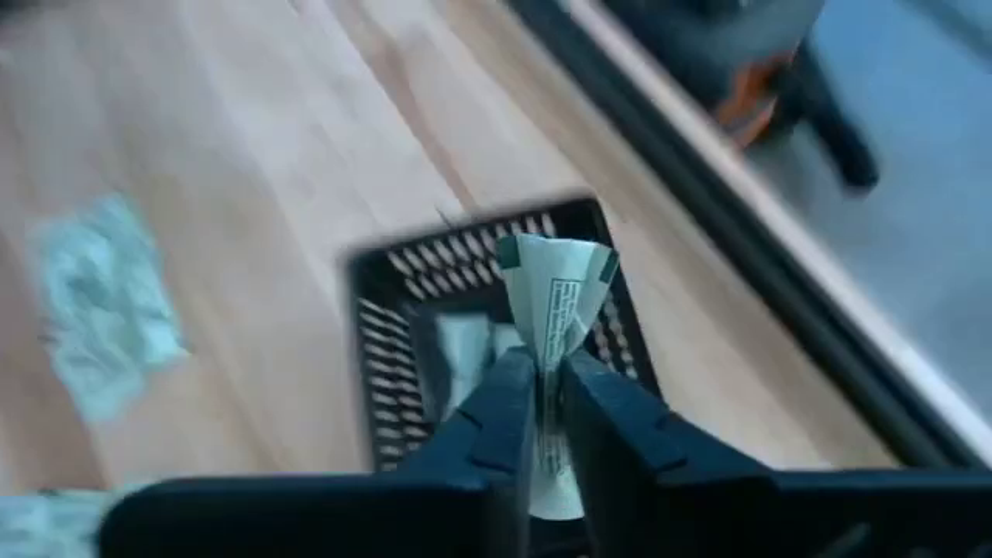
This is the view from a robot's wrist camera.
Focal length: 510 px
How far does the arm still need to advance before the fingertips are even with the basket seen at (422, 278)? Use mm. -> 124 millimetres
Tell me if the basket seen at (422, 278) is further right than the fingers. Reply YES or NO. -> NO
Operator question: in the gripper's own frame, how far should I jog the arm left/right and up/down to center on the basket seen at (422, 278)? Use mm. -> 49 millimetres left and 26 millimetres down
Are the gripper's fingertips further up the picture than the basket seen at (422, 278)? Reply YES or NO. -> NO
